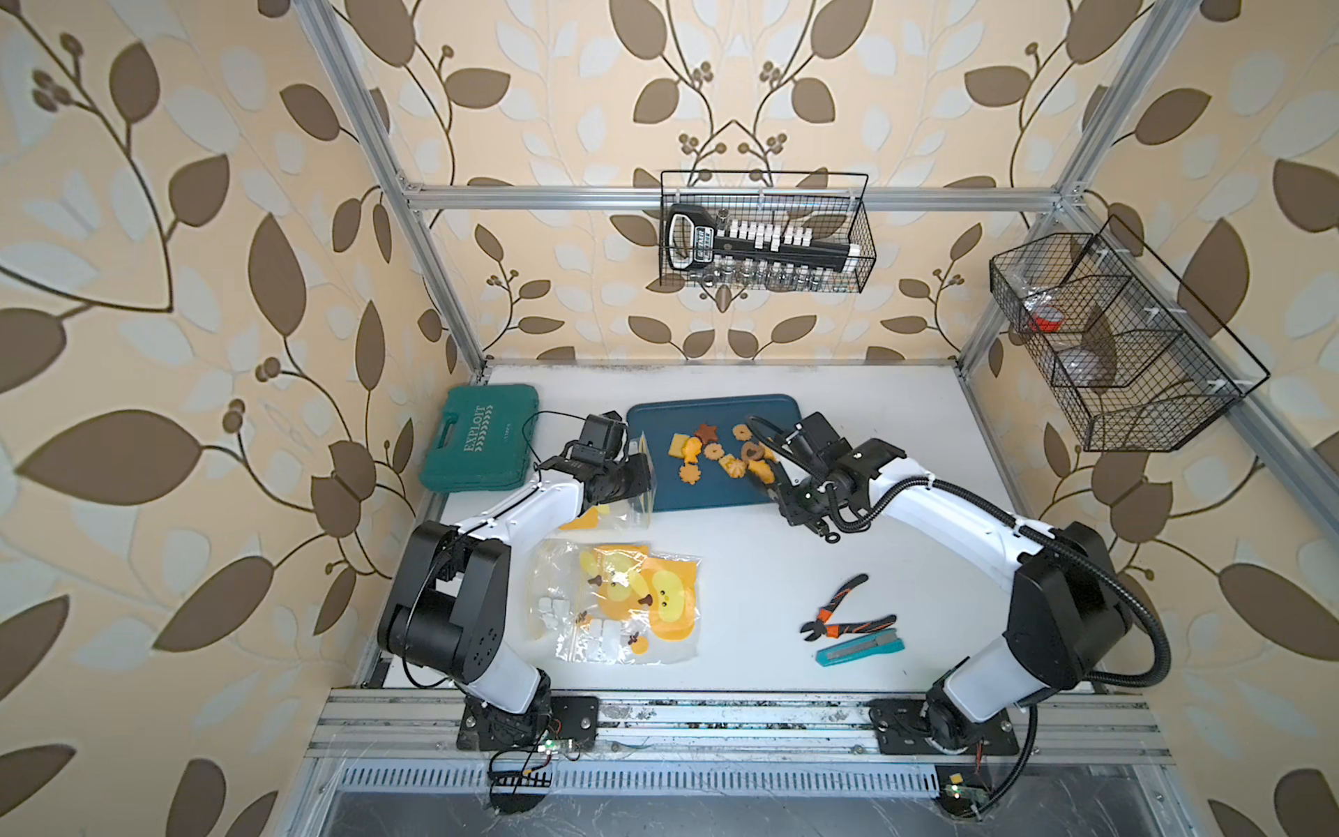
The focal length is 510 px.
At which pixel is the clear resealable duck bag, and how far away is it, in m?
(630, 515), 0.912 m
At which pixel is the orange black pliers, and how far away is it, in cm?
(822, 626), 83.6 cm
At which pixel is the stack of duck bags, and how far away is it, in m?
(610, 603), 0.854 m
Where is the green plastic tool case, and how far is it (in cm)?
(485, 434), 103.6 cm
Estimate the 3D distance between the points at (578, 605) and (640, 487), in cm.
21.9
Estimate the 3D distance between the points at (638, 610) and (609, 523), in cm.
16.0
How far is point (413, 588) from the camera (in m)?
0.465
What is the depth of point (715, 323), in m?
1.186
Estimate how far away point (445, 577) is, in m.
0.501
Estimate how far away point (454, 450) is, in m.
1.021
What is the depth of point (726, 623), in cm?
84.8
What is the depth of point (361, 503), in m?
0.857
